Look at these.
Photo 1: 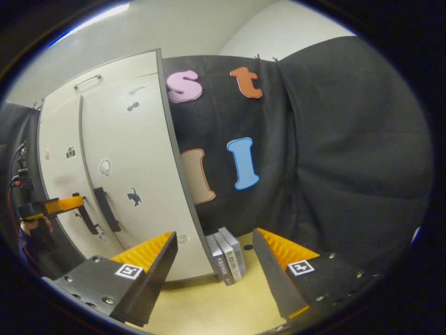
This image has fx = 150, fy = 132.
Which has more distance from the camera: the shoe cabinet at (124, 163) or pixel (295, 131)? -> Pixel (295, 131) is farther.
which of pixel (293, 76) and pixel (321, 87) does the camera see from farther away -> The farther one is pixel (293, 76).
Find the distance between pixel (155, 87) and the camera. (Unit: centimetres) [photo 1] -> I'd say 34.0 cm.
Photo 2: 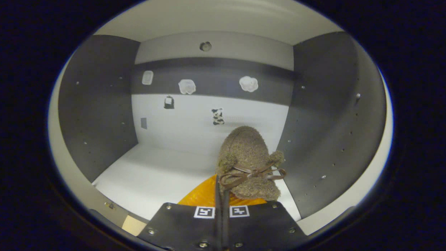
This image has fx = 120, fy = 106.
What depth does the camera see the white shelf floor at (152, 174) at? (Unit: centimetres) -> It's about 22.7 cm away.
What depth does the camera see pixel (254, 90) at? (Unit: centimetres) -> Estimated at 28.1 cm.
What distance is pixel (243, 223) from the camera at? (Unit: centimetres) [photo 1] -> Approximately 84.0 cm.
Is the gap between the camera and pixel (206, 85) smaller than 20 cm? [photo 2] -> No.
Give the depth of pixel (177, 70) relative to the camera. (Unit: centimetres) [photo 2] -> Approximately 26.4 cm.
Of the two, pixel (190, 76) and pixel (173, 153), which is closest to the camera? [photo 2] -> Pixel (190, 76) is nearer the lens.
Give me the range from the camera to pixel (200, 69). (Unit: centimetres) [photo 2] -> It's about 26.5 cm away.
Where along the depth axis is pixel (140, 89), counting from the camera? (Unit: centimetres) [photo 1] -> About 32.7 cm from the camera.
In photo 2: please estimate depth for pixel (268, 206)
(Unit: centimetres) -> Close to 6.0 cm.
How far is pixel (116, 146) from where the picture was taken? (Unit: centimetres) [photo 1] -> The camera is 32.0 cm from pixel (116, 146).
